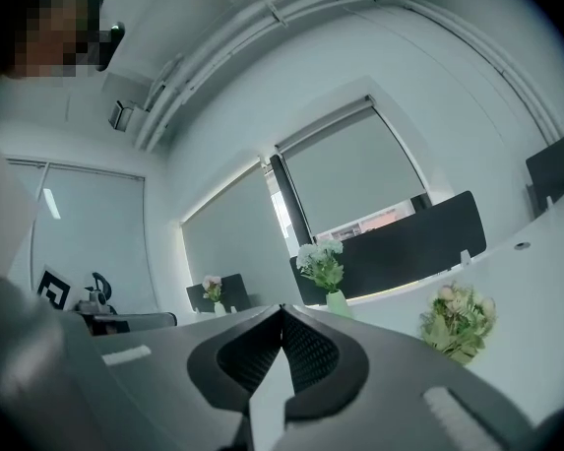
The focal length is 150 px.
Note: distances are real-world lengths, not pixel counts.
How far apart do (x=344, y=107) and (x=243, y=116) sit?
2.264 feet

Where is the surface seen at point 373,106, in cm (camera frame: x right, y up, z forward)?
(54.6, 73.1, 67.9)

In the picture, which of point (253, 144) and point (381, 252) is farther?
point (253, 144)

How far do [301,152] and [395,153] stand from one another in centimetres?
55.7

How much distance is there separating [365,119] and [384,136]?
159 millimetres

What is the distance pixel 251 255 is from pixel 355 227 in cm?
70.1

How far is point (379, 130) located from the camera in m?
0.678

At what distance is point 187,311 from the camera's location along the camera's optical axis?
126.3 centimetres

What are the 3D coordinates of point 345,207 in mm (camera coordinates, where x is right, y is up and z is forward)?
(350, 102, 772)

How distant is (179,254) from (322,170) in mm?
1637

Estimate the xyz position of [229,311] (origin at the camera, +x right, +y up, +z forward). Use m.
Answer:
(-0.346, -0.561, 0.862)

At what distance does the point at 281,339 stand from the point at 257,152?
1.082 m

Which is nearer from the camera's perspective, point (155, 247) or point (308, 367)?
point (308, 367)

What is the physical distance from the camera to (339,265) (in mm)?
543

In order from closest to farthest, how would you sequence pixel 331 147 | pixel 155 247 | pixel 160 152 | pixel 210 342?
pixel 210 342
pixel 331 147
pixel 155 247
pixel 160 152

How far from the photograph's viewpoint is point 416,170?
588 millimetres

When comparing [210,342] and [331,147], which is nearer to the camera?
[210,342]

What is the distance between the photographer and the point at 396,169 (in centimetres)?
64.2

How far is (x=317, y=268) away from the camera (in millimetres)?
418

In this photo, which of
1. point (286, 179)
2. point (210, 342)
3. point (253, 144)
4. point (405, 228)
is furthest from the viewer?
point (286, 179)

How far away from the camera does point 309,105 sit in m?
0.718

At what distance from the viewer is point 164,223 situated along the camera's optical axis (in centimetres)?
143.4

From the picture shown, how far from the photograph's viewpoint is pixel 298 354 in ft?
0.220
